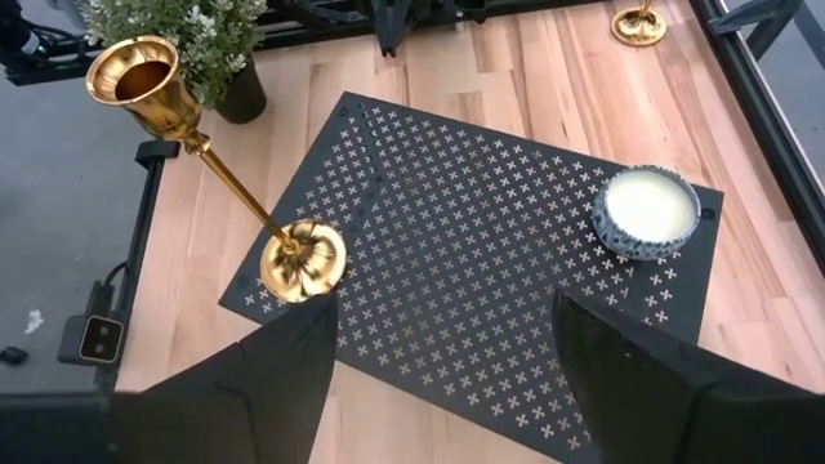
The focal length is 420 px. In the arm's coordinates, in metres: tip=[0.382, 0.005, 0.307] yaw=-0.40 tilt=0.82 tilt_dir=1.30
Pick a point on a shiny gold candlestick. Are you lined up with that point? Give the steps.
Shiny gold candlestick: at (133, 77)
Where the gripper would land if it went straight down: (462, 385)
Error right in the picture ~ -0.115 m
Error up in the picture ~ 0.090 m
Picture right, in the arm's axes = (cos(yaw), sin(yaw)) = (cos(-0.40), sin(-0.40)) = (0.921, -0.389)
Picture up, in the arm's axes = (-sin(yaw), cos(yaw)) = (0.389, 0.921)
Move = error right * picture right + error up * picture up = -0.115 * (0.921, -0.389) + 0.090 * (0.389, 0.921) = (-0.071, 0.128) m
Target = tip + move = (0.382, 0.005) + (-0.071, 0.128) = (0.311, 0.133) m
Length of the move = sqrt((-0.071)**2 + 0.128**2) = 0.146 m
Lined up (within 0.02 m)? 0.146 >= 0.02, so no
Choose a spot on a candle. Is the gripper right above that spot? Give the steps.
Candle: at (651, 208)
Where the gripper would land if it went straight down: (462, 385)
Error right in the picture ~ 0.129 m
Error up in the picture ~ 0.103 m
Picture right, in the arm's axes = (cos(yaw), sin(yaw)) = (cos(-0.40), sin(-0.40)) = (0.921, -0.389)
Picture up, in the arm's axes = (-sin(yaw), cos(yaw)) = (0.389, 0.921)
Move = error right * picture right + error up * picture up = 0.129 * (0.921, -0.389) + 0.103 * (0.389, 0.921) = (0.159, 0.045) m
Target = tip + move = (0.382, 0.005) + (0.159, 0.045) = (0.541, 0.050) m
Length of the move = sqrt(0.159**2 + 0.045**2) = 0.165 m
Lined up (within 0.02 m)? 0.165 >= 0.02, so no
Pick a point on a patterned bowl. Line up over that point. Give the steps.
Patterned bowl: at (640, 240)
Where the gripper would land if it went straight down: (462, 385)
Error right in the picture ~ 0.116 m
Error up in the picture ~ 0.080 m
Picture right, in the arm's axes = (cos(yaw), sin(yaw)) = (cos(-0.40), sin(-0.40)) = (0.921, -0.389)
Picture up, in the arm's axes = (-sin(yaw), cos(yaw)) = (0.389, 0.921)
Move = error right * picture right + error up * picture up = 0.116 * (0.921, -0.389) + 0.080 * (0.389, 0.921) = (0.138, 0.029) m
Target = tip + move = (0.382, 0.005) + (0.138, 0.029) = (0.520, 0.034) m
Length of the move = sqrt(0.138**2 + 0.029**2) = 0.141 m
Already lined up (within 0.02 m)? 0.141 >= 0.02, so no
